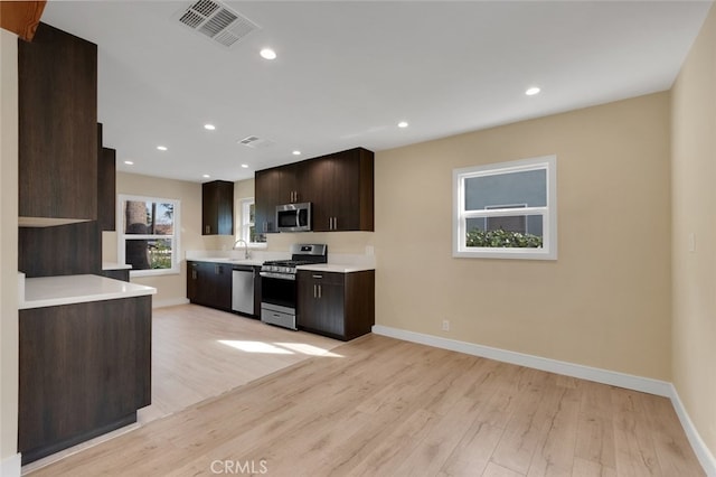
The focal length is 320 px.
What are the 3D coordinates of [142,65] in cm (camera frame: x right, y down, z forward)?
(-154, -124, 226)

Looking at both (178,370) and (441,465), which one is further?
(178,370)

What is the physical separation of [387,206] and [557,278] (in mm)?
2139

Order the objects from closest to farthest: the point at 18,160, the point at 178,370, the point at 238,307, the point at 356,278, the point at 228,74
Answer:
the point at 18,160 → the point at 228,74 → the point at 178,370 → the point at 356,278 → the point at 238,307

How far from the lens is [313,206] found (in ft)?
15.5

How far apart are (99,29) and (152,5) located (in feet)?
1.62

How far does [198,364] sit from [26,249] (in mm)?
1751

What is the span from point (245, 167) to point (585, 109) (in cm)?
472

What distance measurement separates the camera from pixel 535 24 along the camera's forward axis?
1816 millimetres

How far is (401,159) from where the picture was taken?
4199mm

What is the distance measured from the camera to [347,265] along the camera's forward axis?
15.4 ft

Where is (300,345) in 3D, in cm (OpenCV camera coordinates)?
(-71, 131, 387)

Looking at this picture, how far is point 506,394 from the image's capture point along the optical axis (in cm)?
266

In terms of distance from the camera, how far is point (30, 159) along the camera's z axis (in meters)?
1.78

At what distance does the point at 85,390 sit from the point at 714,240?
3.68 meters

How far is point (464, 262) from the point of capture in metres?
3.65

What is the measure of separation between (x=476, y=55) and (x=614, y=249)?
211 cm

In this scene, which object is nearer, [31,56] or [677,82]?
[31,56]

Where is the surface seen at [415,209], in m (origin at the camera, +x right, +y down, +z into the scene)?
(0.74, -0.37, 4.05)

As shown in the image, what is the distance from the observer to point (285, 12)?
67.9 inches

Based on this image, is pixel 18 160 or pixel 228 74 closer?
pixel 18 160

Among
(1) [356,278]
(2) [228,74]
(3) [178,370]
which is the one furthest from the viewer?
(1) [356,278]

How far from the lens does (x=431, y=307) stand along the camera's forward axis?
3.90 meters
